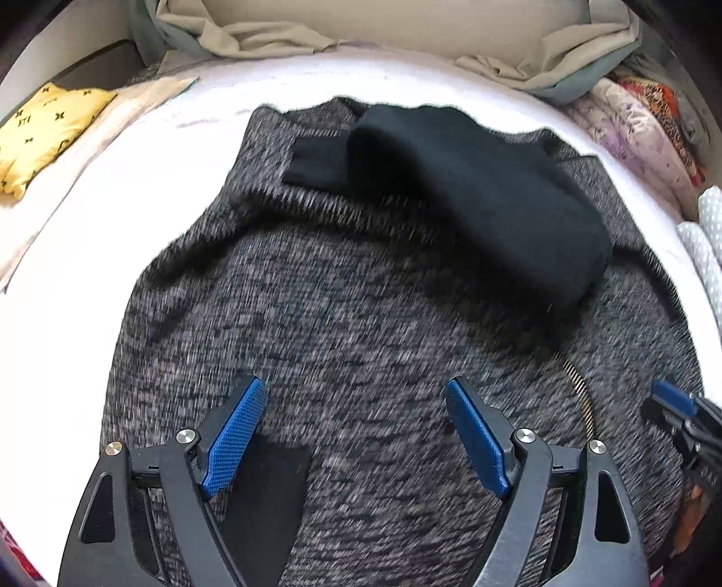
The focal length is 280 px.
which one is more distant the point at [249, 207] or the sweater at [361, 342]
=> The point at [249, 207].
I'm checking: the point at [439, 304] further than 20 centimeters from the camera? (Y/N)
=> N.
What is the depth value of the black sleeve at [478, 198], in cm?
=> About 14.1 centimeters.
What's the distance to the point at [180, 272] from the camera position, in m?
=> About 0.135 meters.
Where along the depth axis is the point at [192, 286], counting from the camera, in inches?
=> About 5.2 inches.
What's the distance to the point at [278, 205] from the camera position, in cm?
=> About 16.0 centimeters.
